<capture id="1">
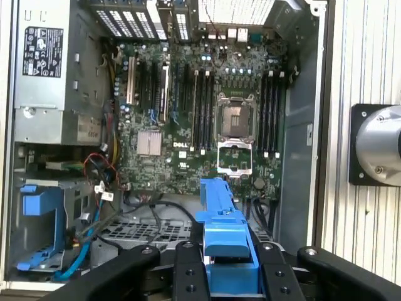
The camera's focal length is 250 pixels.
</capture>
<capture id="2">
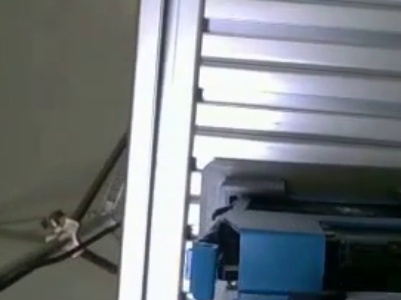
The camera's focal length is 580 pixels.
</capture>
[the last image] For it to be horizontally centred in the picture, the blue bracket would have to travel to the left.
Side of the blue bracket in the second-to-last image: left.
